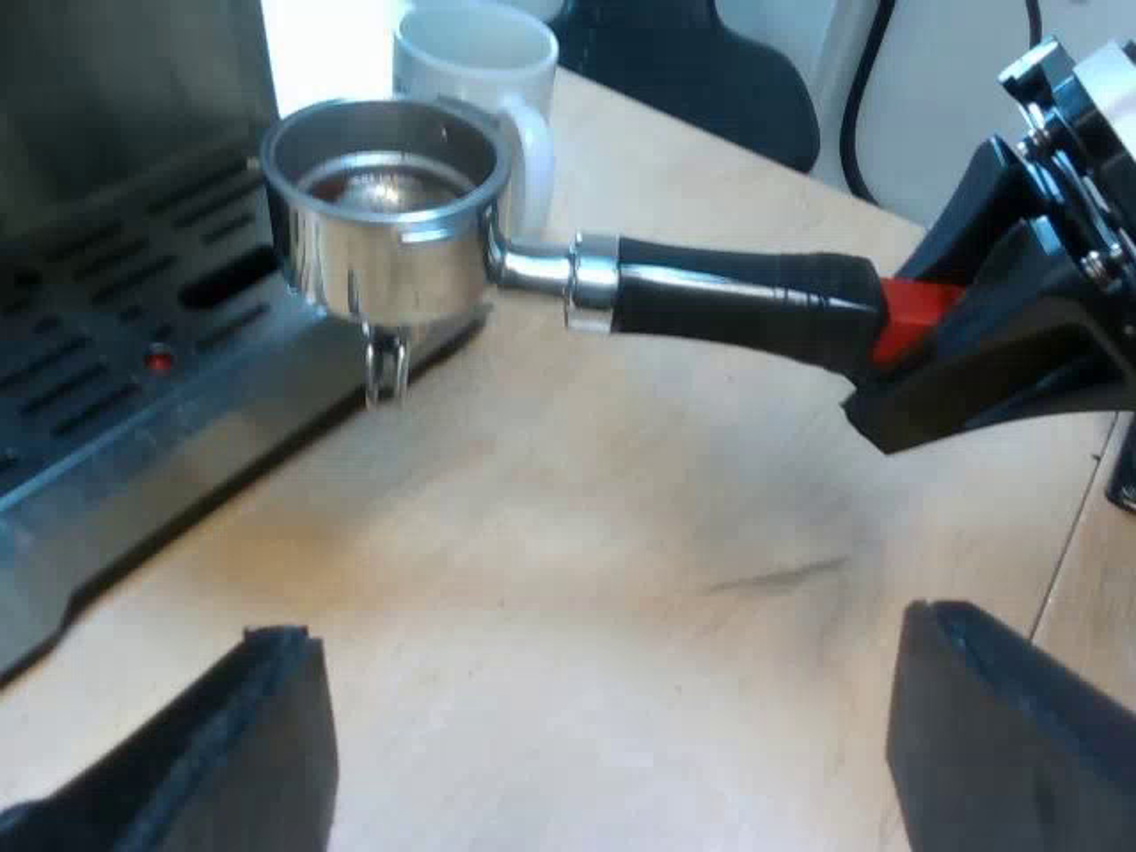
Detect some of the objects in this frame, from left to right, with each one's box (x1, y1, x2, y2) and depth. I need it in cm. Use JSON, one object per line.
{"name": "silver espresso machine", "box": [0, 0, 364, 680], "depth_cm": 38.8}
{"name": "white mug", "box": [394, 2, 559, 238], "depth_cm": 57.1}
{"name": "black chair", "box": [550, 0, 820, 172], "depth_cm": 117.8}

